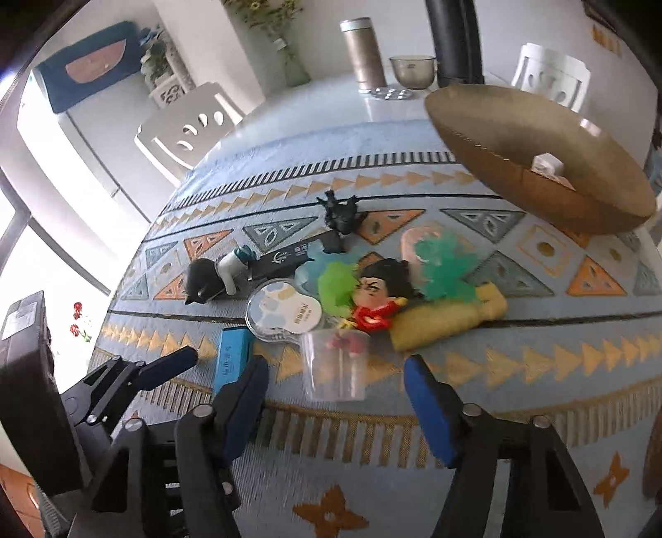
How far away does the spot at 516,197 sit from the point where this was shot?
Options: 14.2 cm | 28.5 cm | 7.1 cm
14.2 cm
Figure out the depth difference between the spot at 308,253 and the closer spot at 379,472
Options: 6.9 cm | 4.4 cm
6.9 cm
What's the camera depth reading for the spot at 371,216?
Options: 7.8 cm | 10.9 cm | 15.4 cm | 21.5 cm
21.5 cm
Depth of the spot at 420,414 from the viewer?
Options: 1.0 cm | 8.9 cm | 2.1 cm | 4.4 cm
8.9 cm
